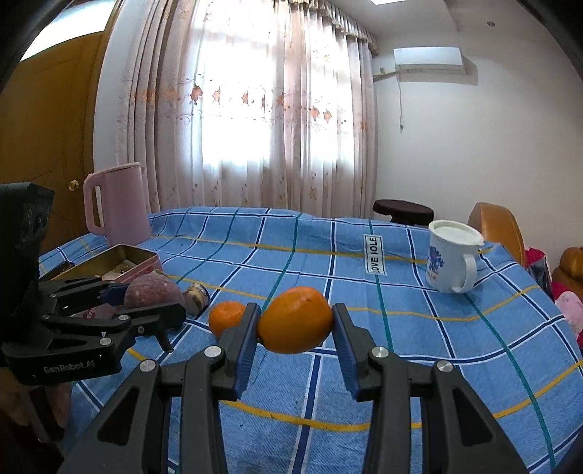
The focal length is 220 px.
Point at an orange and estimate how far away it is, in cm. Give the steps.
Location: (295, 319)
Edges: (259, 339), (329, 304)
Apparent span = √((329 - 259)² + (339 - 304)²) = 78 px
True span ≈ 3.8 cm
Distance = focal length × true span / apparent span = 220 × 3.8 / 78 = 10.7 cm
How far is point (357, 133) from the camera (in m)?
1.966
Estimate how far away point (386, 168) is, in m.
2.288
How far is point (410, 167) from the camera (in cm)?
209.2
